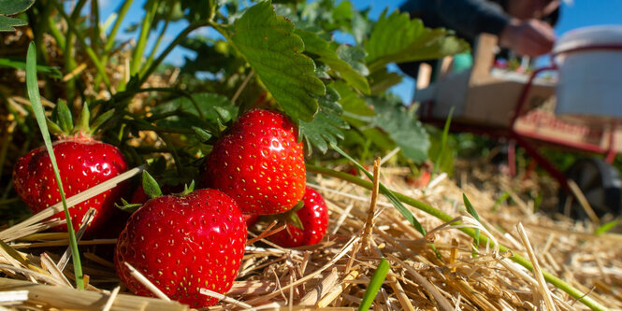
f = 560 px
Question: Camera-wise, the green calyx near [80, 123] or the green leaf near [50, 152], which is closer?
Answer: the green leaf

Question: Straight-line distance, the red strawberry near [183, 246] to the green leaf near [50, 152]?
Answer: around 1.8 inches

Question: Which is at less depth: the spot at [215, 260] or the spot at [126, 190]?
Answer: the spot at [215, 260]

Question: From where this photo was taken, how far away is the red strawberry near [183, 246]?
Answer: around 6.5 inches

Question: Taking depth into account, what's the distance between the green calyx near [80, 123] and the spot at [223, 261]?
Answer: around 3.1 inches

Question: How far into the scene is the spot at [223, 261], counting from the camera?
Answer: around 6.8 inches

Question: How far is the spot at [24, 169] from where the picture was taken?
Answer: around 7.7 inches

